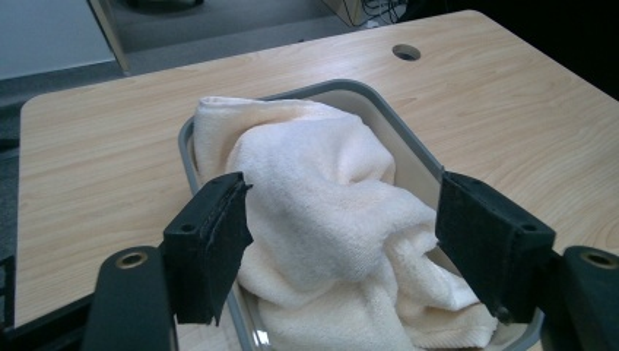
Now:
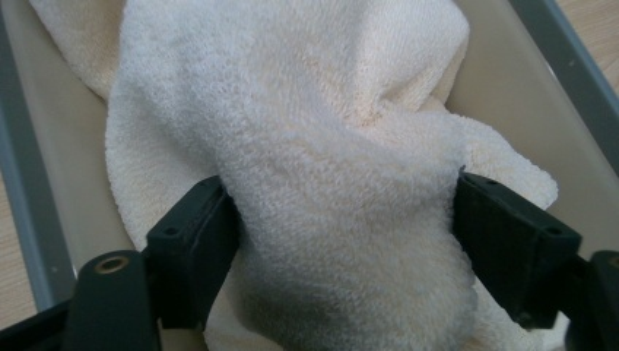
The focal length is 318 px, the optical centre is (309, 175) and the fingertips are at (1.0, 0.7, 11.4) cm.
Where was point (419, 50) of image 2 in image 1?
[367, 163]
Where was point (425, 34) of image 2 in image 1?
[369, 157]
